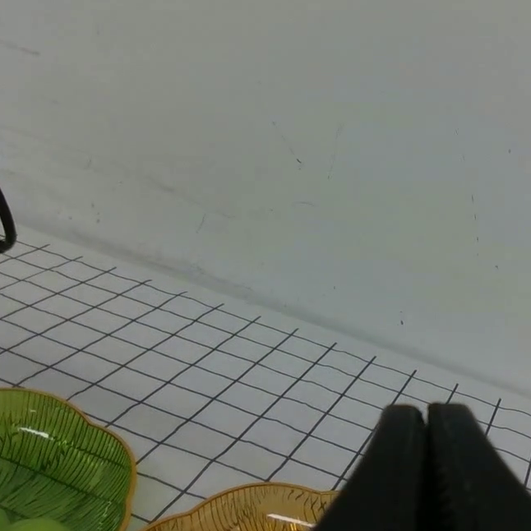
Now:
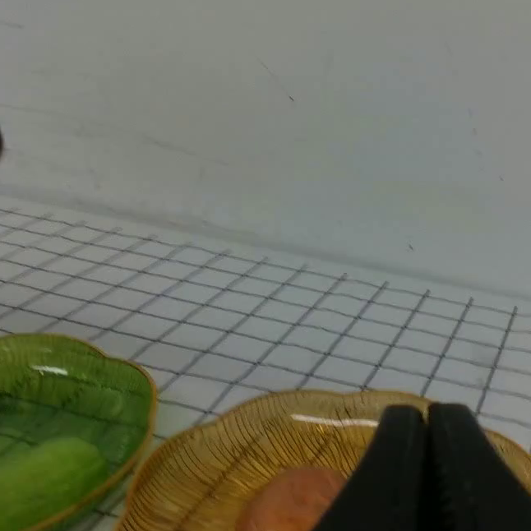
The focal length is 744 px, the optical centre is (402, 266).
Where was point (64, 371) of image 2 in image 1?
[46, 434]
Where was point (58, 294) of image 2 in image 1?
[48, 338]
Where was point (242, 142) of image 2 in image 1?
[250, 201]
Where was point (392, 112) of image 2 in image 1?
[401, 193]
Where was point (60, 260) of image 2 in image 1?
[53, 299]
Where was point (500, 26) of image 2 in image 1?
[516, 129]
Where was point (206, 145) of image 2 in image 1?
[214, 198]
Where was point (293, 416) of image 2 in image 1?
[267, 512]
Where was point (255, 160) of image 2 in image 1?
[260, 220]
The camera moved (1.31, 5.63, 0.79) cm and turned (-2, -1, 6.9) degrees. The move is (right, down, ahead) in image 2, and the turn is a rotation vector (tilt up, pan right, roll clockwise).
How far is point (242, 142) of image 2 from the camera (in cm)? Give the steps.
Match in image 1: (250, 201)
Lens distortion: small
Corrected for the turn = (250, 201) rotated by (2, 1, -6.9) degrees = (255, 193)
Shift in y = 193 - 142 = 51 px
Pixels from centre = 193 - 266 = -73 px
Depth = (focal length · move down - pixels from centre · move ahead) / shift = (744 · 5.63 - (-73) · 0.79) / 51 = (4188.72 - (-57.67)) / 51 = 4246.39 / 51 = 83.3 cm
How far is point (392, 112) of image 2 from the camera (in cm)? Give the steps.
Match in image 1: (401, 193)
Lens distortion: small
Corrected for the turn = (401, 193) rotated by (2, 1, -6.9) degrees = (404, 167)
Shift in y = 167 - 112 = 55 px
Pixels from centre = 167 - 266 = -99 px
Depth = (focal length · move down - pixels from centre · move ahead) / shift = (744 · 5.63 - (-99) · 0.79) / 55 = (4188.72 - (-78.21)) / 55 = 4266.93 / 55 = 77.6 cm
